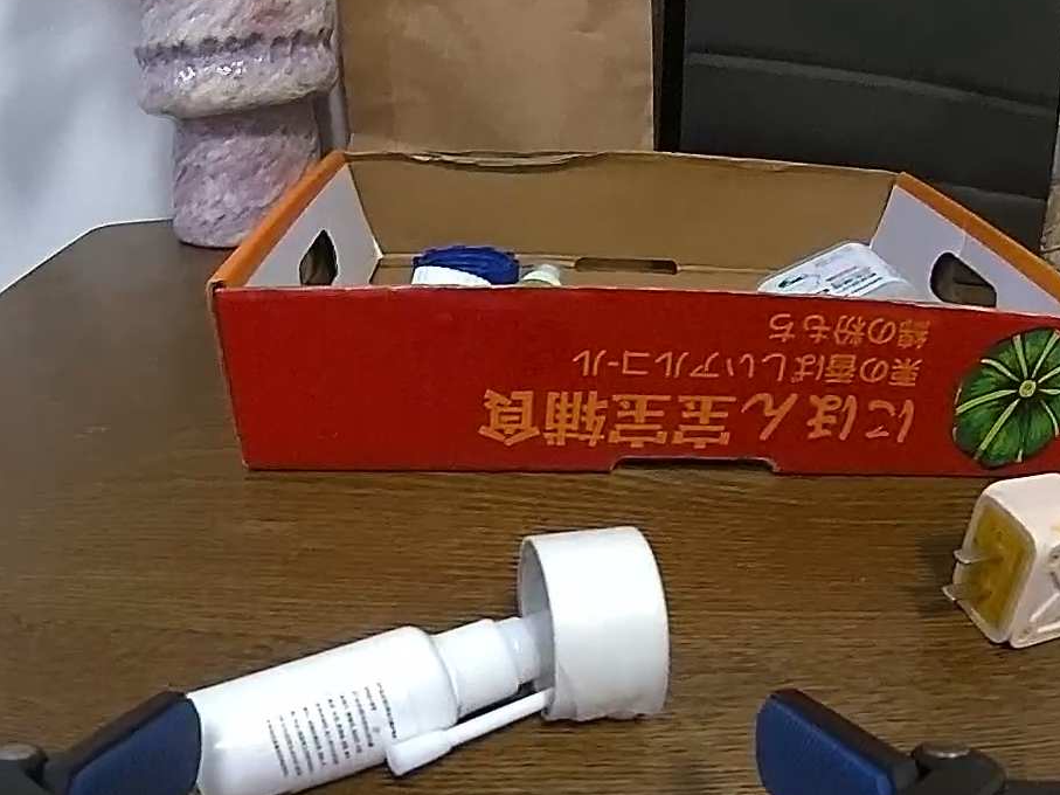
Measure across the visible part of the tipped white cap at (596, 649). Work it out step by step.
Physical span ~ 4.4 cm
Edges: (586, 530), (603, 718)
Apparent span = sqrt((603 - 586)**2 + (718 - 530)**2) = 189 px
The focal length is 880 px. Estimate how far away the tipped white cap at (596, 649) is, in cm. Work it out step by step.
Depth = focal length * physical span / apparent span = 880 * 4.4 / 189 = 20.5 cm
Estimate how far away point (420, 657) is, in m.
0.193
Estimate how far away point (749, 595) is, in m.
0.250
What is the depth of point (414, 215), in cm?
48.2
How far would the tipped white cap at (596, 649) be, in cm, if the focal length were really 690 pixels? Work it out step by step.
Depth = focal length * physical span / apparent span = 690 * 4.4 / 189 = 16.1 cm
